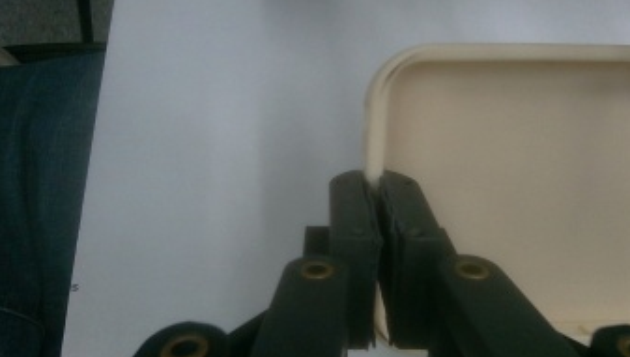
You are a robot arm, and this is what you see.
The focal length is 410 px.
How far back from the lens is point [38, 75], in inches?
10.9 in.

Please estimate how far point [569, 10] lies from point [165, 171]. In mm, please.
257 mm.

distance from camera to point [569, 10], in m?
0.246 m.

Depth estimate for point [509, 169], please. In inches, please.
3.7 in.

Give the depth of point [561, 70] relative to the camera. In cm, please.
8.8 cm.

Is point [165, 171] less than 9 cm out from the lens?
Nope.

